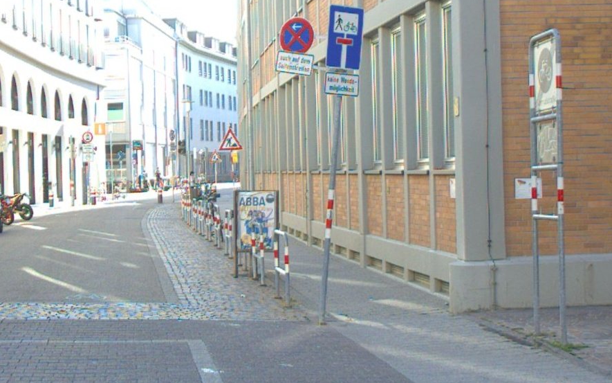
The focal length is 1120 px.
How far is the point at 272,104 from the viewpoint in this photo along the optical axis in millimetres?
29986

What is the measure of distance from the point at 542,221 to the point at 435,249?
3.50 metres

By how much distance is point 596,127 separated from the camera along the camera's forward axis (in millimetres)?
12672

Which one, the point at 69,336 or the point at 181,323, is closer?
the point at 69,336

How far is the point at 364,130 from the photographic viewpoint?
17350 mm

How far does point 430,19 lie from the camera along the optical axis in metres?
13.7

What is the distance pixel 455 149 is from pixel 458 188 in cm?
62

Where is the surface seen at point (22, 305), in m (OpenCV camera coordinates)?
(-3.31, 1.28, 12.87)

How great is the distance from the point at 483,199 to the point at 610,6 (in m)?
2.41

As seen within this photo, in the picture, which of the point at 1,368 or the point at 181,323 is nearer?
the point at 1,368

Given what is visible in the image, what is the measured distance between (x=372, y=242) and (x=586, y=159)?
16.8 feet

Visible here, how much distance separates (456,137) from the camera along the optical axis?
1307 cm

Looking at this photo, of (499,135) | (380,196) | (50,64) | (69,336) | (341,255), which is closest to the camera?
(69,336)

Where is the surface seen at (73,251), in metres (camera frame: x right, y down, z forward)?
(-4.63, 1.13, 21.96)

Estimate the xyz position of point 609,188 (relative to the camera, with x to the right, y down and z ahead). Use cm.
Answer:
(335, -3, 1272)

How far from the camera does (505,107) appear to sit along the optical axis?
1249cm

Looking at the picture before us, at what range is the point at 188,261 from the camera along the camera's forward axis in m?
19.5

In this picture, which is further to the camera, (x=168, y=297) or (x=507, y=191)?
(x=168, y=297)

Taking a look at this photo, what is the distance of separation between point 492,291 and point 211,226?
13.6m

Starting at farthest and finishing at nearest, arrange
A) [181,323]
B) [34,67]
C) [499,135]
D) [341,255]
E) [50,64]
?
[50,64] > [34,67] > [341,255] > [499,135] > [181,323]

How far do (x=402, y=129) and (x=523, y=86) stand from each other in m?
3.63

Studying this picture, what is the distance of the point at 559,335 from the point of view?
10286 mm

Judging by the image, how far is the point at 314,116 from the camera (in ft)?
73.4
